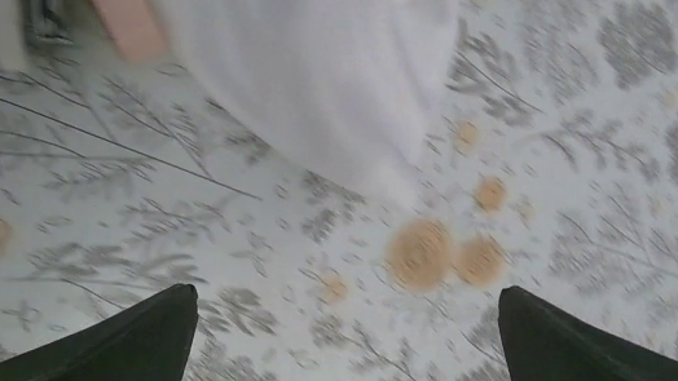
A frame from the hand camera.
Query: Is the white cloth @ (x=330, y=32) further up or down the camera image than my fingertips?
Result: Up.
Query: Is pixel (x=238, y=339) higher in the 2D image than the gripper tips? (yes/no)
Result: No.
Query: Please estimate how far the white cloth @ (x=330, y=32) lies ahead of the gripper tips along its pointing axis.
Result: Approx. 0.116 metres.
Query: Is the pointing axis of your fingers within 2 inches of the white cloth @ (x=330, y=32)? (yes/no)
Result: Yes
